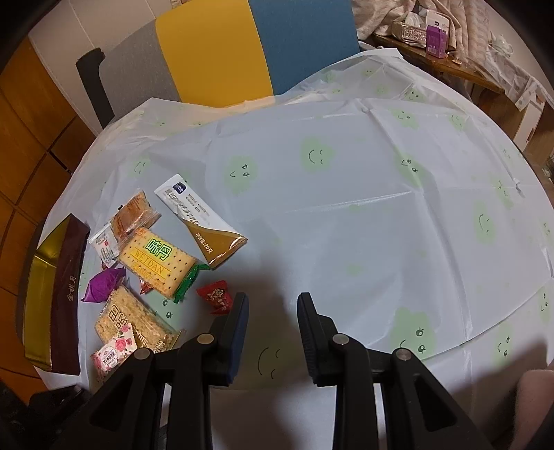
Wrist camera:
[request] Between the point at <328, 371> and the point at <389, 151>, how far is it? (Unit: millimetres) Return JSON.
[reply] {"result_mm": 272}
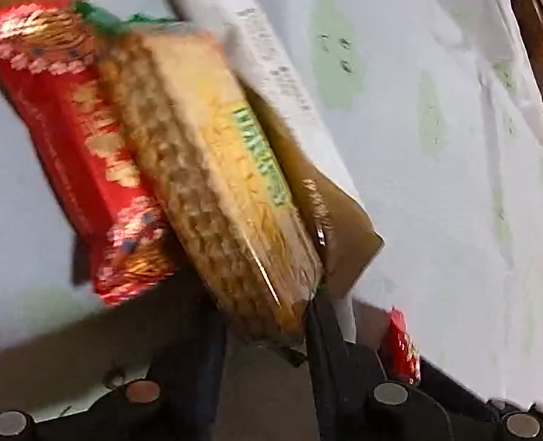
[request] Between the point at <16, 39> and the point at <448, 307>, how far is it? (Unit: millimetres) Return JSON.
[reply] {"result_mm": 249}
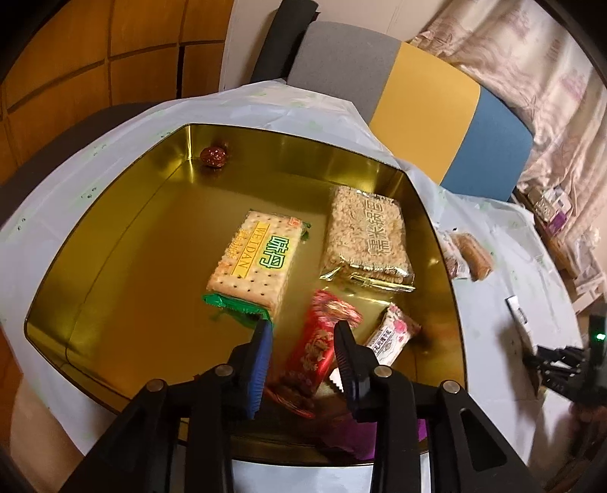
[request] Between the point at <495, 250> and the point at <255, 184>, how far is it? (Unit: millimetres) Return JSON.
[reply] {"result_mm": 424}
